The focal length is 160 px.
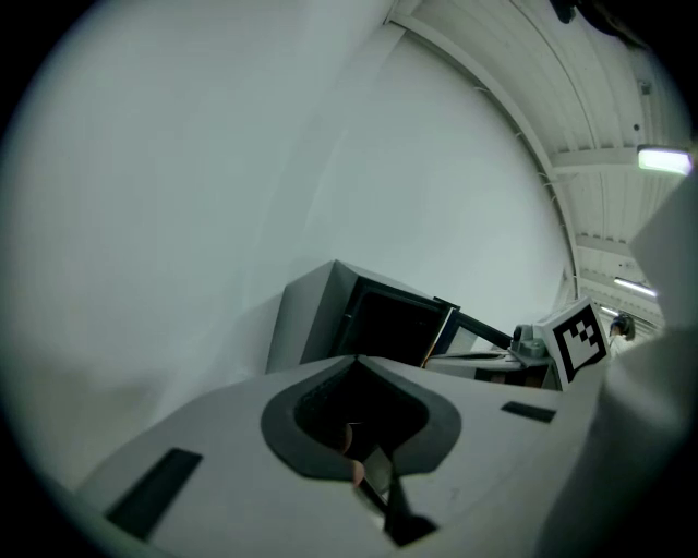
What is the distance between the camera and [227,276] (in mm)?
405

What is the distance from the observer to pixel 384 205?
73.4 centimetres

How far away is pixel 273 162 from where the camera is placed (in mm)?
427

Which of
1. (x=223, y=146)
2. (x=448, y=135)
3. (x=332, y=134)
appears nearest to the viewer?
(x=223, y=146)

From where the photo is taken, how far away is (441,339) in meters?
0.507

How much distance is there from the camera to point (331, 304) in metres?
0.572

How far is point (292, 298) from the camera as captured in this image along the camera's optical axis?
0.723m

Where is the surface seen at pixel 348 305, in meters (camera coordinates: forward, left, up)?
(0.421, 0.014, -0.075)

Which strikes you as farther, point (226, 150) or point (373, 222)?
point (373, 222)

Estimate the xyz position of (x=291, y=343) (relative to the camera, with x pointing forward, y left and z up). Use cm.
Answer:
(77.1, 31.4, -34.0)

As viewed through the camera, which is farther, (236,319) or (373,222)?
(373,222)

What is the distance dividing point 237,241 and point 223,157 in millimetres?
251

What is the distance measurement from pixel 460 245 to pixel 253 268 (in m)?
1.115

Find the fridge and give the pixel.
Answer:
(382, 322)

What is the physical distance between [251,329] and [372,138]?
103.2 cm

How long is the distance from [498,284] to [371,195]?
129.6 centimetres

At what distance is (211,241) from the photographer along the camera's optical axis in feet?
0.911

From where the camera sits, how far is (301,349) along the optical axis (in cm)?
79.2
